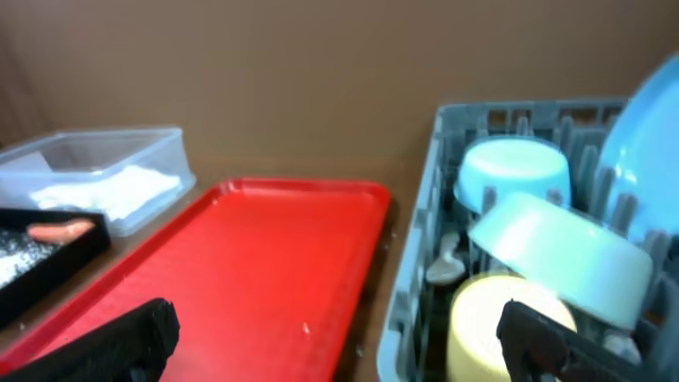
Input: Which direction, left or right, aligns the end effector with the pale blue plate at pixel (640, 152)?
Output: right
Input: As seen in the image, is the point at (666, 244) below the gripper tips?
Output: no
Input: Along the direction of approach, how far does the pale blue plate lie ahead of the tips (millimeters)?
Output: 272 mm
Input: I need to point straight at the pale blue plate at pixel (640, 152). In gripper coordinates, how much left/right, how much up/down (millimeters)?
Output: 317 mm right, 41 mm down
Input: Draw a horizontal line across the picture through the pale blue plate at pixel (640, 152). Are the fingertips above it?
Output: no
